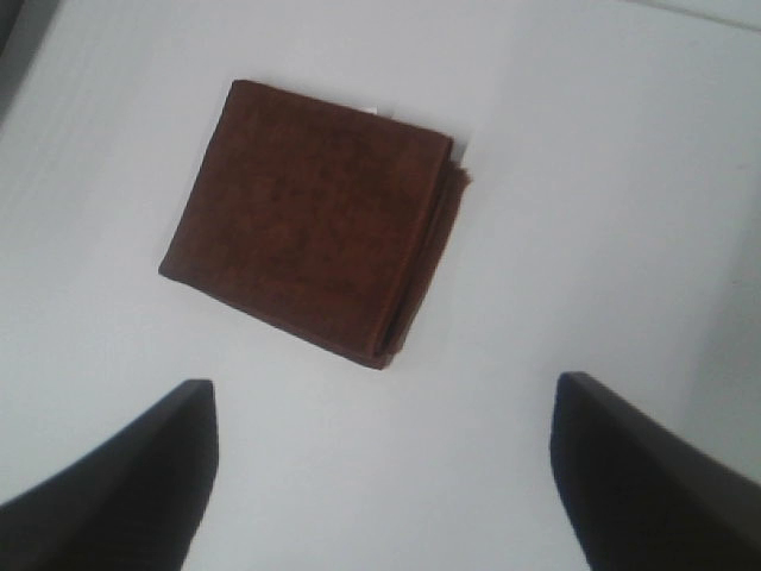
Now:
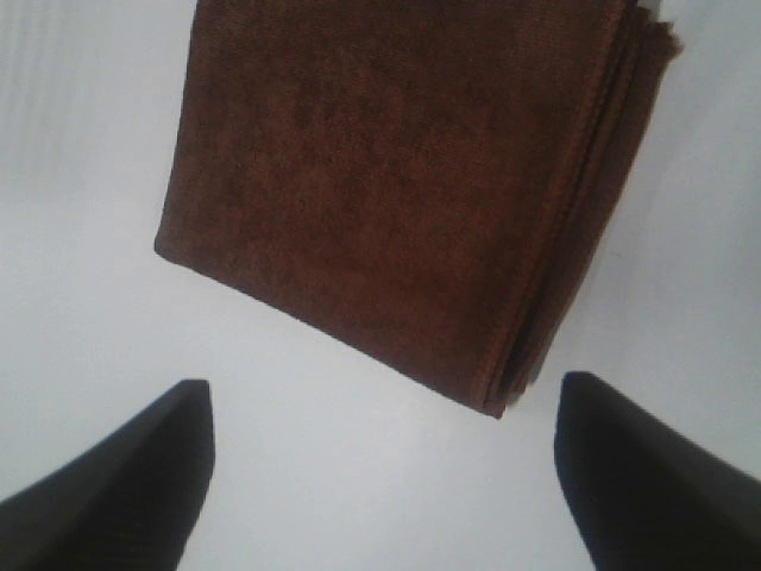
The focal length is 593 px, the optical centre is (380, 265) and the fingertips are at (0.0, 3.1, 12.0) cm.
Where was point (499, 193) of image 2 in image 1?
[385, 240]
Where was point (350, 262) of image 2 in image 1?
[298, 277]
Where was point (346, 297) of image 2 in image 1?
[294, 298]
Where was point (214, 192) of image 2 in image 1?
[211, 236]
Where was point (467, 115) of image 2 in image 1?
[370, 201]
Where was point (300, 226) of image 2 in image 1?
[267, 257]
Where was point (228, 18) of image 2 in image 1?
[236, 141]
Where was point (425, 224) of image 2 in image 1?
[344, 255]
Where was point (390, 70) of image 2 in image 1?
[330, 176]
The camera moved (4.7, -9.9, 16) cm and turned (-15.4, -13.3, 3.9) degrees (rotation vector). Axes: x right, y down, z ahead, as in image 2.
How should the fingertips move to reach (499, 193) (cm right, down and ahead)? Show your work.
Same point in image 1: (385, 240)
Lens distortion: small
Corrected for the turn = (385, 240) rotated by (15.4, 13.3, -3.9) degrees = (522, 65)
Parallax in y = 65 − 193 = -128 px
Pixels from centre = 65 − 265 = -200 px
Depth = (focal length × move down − pixels from centre × move ahead) ÷ parallax = (593 × (-9.9) − (-200) × 16) ÷ (-128) = (-5870.7 − (-3200)) ÷ (-128) = -2670.7 ÷ (-128) = 20.9 cm
Right of the camera = (x − centre x) × depth ÷ focal length = (499 − 380) × 20.9 ÷ 593 = 4.2 cm
Down from the camera = (y − centre y) × depth ÷ focal length = (193 − 265) × 20.9 ÷ 593 = -2.5 cm
From the fingertips = (right, down, depth) − fingertips = (4.2, -2.5, 20.9) − (0.0, 3.1, 12.0) = (4.2, -5.6, 8.9) cm
Between the fingers? no
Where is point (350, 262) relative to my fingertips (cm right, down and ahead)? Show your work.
Same point in image 1: (298, 277)
Lens distortion: small
Corrected for the turn = (298, 277) rotated by (15.4, 13.3, -3.9) degrees = (432, 115)
Parallax in y = 115 − 262 = -147 px
Pixels from centre = 115 − 265 = -150 px
Depth = (focal length × move down − pixels from centre × move ahead) ÷ parallax = (593 × (-9.9) − (-150) × 16) ÷ (-147) = (-5870.7 − (-2400)) ÷ (-147) = -3470.7 ÷ (-147) = 23.6 cm
Right of the camera = (x − centre x) × depth ÷ focal length = (350 − 380) × 23.6 ÷ 593 = -1.2 cm
Down from the camera = (y − centre y) × depth ÷ focal length = (262 − 265) × 23.6 ÷ 593 = -0.1 cm
From the fingertips = (right, down, depth) − fingertips = (-1.2, -0.1, 23.6) − (0.0, 3.1, 12.0) = (-1.2, -3.2, 11.6) cm
Between the fingers? no
